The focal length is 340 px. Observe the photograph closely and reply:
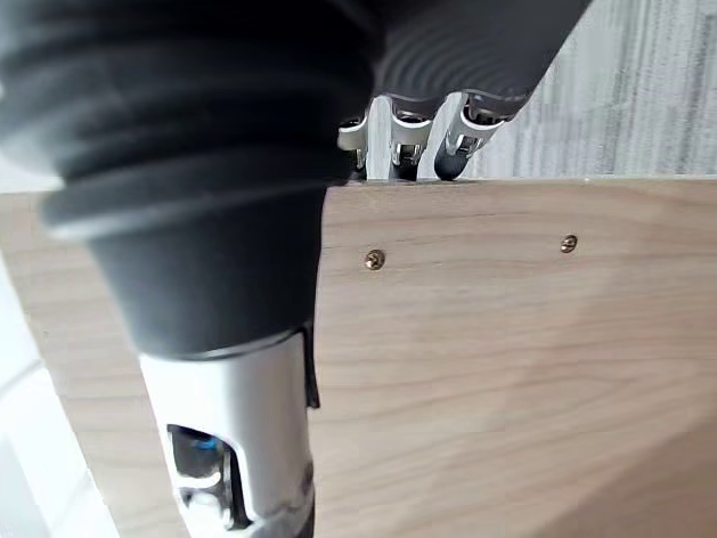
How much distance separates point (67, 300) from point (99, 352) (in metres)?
0.031

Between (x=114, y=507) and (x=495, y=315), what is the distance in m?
0.263

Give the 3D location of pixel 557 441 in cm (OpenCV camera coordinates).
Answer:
(13.2, 11.4, 22.4)

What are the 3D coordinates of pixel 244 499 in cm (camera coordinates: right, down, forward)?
(-2.3, 4.7, 6.7)

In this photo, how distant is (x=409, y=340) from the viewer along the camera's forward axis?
187 mm

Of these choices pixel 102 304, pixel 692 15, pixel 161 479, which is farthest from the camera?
pixel 692 15

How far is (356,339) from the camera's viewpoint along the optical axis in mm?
183

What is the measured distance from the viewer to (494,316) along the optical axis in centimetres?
19.2

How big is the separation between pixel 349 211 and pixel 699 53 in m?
0.924

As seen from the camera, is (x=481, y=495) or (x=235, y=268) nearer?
(x=235, y=268)

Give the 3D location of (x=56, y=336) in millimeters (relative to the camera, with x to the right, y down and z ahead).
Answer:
(-156, 35, 170)

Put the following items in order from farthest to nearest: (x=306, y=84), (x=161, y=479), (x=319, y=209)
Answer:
(x=161, y=479) → (x=319, y=209) → (x=306, y=84)

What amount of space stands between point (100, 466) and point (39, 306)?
103mm

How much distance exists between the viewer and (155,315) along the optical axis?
0.193 ft

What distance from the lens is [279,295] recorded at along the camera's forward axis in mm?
63

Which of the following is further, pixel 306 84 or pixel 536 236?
pixel 536 236

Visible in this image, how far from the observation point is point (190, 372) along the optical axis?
6.0 centimetres

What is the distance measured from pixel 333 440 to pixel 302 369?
151mm

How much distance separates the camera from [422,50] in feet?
0.212

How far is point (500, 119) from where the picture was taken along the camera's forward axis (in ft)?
0.423

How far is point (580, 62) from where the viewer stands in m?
0.816

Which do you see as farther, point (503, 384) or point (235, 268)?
point (503, 384)

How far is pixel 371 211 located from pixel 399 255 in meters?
0.027
